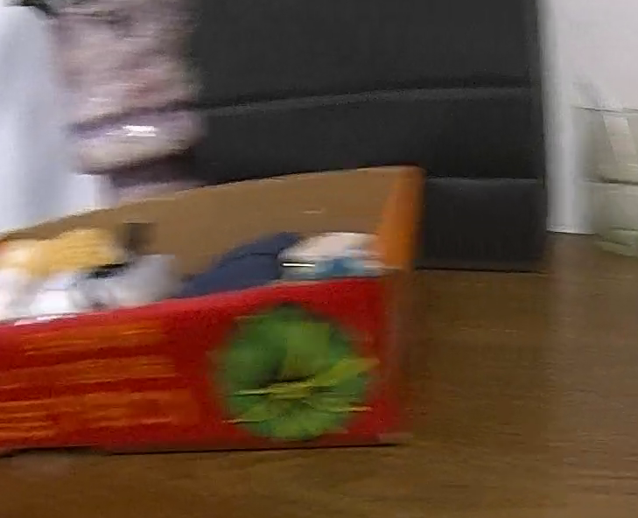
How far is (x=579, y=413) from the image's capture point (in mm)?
247

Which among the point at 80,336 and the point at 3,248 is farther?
the point at 3,248

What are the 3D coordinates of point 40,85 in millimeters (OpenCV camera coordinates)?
(-315, -216, 686)

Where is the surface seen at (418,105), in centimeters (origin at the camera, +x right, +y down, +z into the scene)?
(6.3, -10.4, 42.3)

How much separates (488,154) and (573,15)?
16.5cm

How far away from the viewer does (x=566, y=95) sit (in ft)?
1.586

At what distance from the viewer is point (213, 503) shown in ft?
0.736

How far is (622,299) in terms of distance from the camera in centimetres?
35.8

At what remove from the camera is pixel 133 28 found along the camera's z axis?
488 millimetres

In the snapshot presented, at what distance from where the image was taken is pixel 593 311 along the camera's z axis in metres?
0.346

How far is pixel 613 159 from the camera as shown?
1.434ft

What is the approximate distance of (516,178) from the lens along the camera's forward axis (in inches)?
15.97

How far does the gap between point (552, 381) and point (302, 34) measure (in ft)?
0.972

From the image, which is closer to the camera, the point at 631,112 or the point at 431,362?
the point at 431,362

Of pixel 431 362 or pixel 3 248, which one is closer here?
pixel 431 362

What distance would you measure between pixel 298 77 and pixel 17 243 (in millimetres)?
231

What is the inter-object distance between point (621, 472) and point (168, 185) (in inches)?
17.07

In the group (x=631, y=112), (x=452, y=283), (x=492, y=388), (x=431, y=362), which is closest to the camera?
(x=492, y=388)

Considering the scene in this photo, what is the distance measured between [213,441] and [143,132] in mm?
329

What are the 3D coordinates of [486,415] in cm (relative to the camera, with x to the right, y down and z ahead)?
(6.9, 6.3, 25.6)

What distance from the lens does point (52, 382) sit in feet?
0.832

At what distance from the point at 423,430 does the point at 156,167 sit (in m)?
0.362

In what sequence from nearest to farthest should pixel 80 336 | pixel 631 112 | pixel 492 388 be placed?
pixel 80 336 → pixel 492 388 → pixel 631 112
